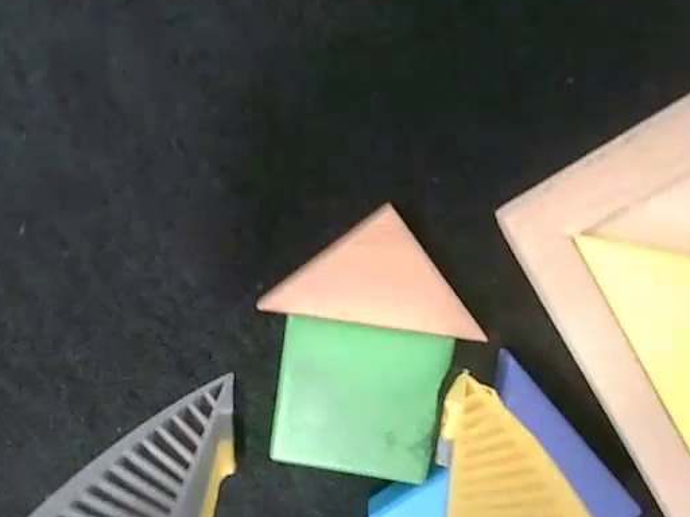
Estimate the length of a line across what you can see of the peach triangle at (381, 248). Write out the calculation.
True size ≈ 2.5 cm
Opposite edges: (371, 324), (388, 204)
Apparent size = √((388 − 371)² + (324 − 204)²) = 121 px
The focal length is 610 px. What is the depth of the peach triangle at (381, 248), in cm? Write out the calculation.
Distance from the camera = focal length × true size / apparent size = 610 × 2.5 / 121 = 12.6 cm
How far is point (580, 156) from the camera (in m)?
0.117
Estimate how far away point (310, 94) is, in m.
0.118
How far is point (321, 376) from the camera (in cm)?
13.2
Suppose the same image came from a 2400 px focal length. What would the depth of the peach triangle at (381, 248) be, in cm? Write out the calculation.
Distance from the camera = focal length × true size / apparent size = 2400 × 2.5 / 121 = 49.6 cm
